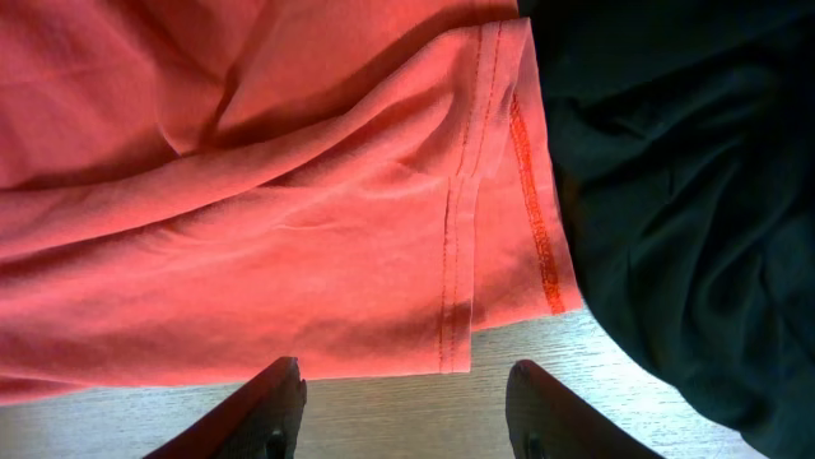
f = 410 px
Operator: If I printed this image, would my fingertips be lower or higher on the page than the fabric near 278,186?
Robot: Lower.
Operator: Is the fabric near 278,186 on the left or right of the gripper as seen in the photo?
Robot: Left.
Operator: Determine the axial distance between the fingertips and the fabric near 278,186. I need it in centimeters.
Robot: 9.1 cm.
